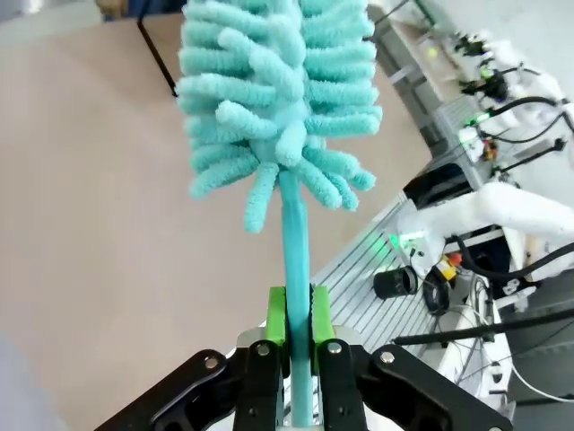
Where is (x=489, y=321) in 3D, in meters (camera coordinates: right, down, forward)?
(0.785, 0.394, 1.044)

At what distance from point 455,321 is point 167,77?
108.9 cm

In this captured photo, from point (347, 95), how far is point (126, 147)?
429 millimetres

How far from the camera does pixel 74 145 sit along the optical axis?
0.39 metres

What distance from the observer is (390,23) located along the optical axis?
1.56m

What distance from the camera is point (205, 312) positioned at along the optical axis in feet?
1.45

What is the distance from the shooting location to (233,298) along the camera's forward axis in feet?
1.55

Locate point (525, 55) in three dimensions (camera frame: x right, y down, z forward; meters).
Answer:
(2.280, -1.583, 2.196)

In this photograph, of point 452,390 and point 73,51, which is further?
point 73,51

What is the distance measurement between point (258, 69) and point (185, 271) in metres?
0.39

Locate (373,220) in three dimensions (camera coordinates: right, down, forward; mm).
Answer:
(201, 0, 735)

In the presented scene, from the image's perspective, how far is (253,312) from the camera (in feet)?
1.59

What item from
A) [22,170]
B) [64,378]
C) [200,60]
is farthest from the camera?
[22,170]

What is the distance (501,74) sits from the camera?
2.396 feet

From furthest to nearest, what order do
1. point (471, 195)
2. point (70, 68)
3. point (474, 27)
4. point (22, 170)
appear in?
point (474, 27) → point (471, 195) → point (70, 68) → point (22, 170)

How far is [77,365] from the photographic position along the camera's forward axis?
1.028 feet

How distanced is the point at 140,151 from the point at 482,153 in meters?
2.21

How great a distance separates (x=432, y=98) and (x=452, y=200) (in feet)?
7.98

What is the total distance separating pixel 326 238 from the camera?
622mm

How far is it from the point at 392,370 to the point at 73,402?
401mm

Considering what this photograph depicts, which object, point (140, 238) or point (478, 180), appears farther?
point (478, 180)

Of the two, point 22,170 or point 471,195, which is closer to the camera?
point 22,170

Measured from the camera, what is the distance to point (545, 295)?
273.3cm
